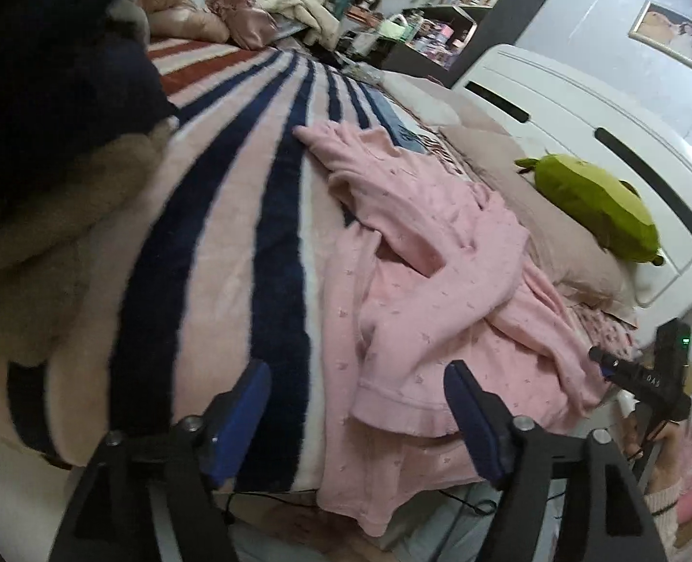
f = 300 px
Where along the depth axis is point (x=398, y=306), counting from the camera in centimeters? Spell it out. Seventeen centimetres.
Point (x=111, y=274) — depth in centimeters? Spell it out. Twelve centimetres.
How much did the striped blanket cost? Can't tell from the photo.
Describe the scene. A bedroom is seen from a gripper's camera, with a pink garment lying rumpled on a bed with a striped blanket. Pillows and a green plush toy rest near the headboard, and a cluttered surface is visible in the background. Two dark gripper jaws reach in from the bottom, and another device is held at the right edge.
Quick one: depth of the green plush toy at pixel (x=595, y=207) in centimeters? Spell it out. Forty-four centimetres.
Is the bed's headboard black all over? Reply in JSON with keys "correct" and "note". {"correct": false, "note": "The headboard is mostly white, with dark inset strips."}
